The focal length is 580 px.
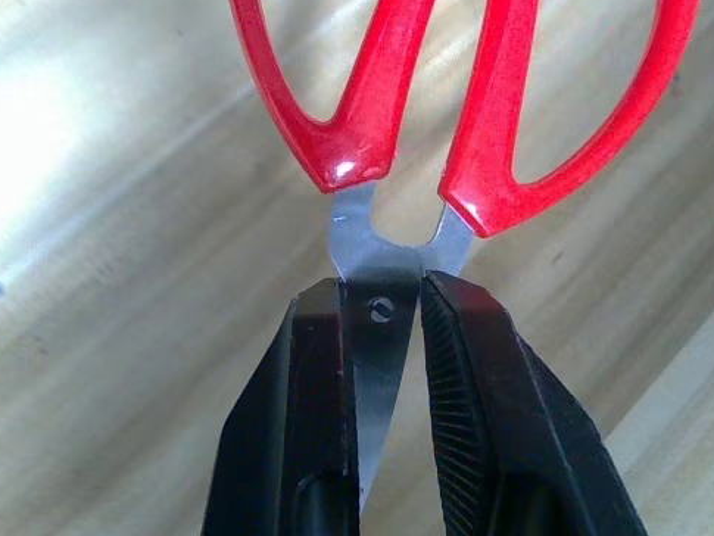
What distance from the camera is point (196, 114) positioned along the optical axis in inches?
6.51

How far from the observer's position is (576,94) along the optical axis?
17.9 cm

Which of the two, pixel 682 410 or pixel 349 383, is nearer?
pixel 349 383

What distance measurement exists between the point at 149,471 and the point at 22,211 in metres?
0.078

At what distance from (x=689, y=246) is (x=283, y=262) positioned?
0.389ft

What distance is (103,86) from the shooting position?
164 mm

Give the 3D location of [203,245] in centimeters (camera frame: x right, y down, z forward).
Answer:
(-4.2, -0.6, 15.7)

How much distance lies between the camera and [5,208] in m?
0.153

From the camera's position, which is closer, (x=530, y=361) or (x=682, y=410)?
(x=530, y=361)

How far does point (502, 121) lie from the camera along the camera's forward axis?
10.1 centimetres

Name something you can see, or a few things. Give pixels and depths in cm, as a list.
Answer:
- pivot (379,309): 10.3 cm

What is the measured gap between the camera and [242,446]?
6.5cm

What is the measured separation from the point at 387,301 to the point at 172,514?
0.084 metres

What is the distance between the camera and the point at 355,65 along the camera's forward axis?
0.102 metres

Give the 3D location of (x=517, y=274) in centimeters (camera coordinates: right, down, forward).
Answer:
(4.5, 0.2, 16.6)

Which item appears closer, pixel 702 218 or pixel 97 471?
pixel 97 471

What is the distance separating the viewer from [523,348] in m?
0.075
